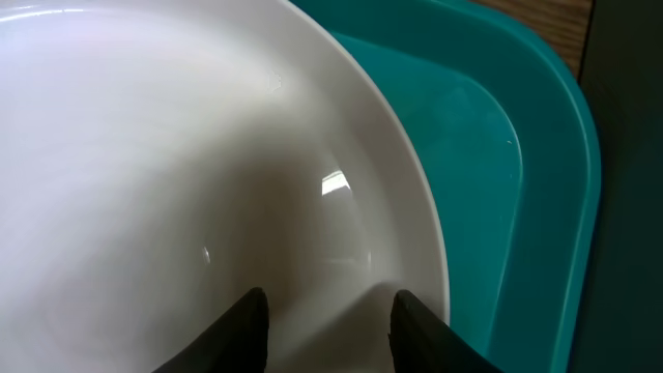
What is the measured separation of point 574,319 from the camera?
0.103 meters

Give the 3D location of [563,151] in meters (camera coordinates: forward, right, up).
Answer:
(0.109, 0.076, 0.011)

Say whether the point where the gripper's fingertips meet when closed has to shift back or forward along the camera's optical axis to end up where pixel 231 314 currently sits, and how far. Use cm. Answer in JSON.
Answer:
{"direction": "back", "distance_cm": 1.8}

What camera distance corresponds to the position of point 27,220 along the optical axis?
0.097 metres

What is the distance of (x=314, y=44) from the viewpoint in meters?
0.095

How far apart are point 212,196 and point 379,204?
0.052m

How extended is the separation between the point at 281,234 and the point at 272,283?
0.015 metres

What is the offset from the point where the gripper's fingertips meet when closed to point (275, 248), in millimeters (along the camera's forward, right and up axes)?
(11, -17, 15)

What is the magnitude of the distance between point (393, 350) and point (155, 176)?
0.087 meters

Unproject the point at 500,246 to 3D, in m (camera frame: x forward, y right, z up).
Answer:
(0.115, 0.059, -0.021)

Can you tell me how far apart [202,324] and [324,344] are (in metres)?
0.038

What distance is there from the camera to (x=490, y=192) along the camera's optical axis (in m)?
0.116

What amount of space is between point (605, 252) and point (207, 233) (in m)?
0.122

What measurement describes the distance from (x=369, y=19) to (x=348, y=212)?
0.209 feet

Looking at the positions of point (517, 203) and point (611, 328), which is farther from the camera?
point (517, 203)

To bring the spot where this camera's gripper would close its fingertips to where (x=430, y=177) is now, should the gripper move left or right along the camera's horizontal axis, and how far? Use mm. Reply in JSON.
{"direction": "right", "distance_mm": 35}

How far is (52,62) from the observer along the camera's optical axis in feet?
0.324

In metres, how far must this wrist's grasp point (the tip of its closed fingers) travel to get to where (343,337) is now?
0.014

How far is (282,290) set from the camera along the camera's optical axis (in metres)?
0.104

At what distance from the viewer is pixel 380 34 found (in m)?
0.112

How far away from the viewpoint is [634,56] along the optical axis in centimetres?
10.9

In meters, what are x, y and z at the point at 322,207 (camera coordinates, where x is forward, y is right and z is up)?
(0.106, -0.002, -0.007)

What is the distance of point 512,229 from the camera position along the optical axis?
115mm

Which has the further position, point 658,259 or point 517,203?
point 517,203
